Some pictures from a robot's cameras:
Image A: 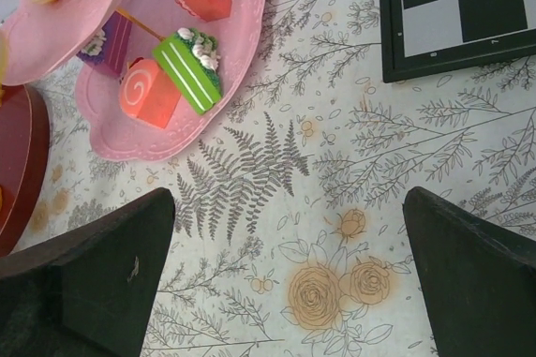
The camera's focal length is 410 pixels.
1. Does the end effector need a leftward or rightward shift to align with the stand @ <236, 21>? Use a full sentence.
Relative to my fingers, the stand @ <236, 21> is on my left.
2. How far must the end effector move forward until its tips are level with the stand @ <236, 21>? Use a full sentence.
The forward distance from the fingertips along the approach axis to the stand @ <236, 21> is 25.4cm.
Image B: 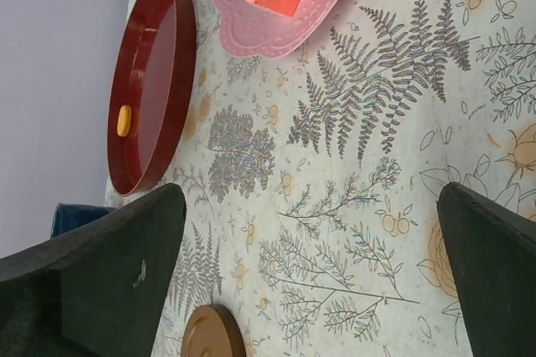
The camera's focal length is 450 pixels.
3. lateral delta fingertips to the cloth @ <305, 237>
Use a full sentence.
The side offset from the fingertips to the cloth @ <305, 237> works out to 0.5cm to the left.
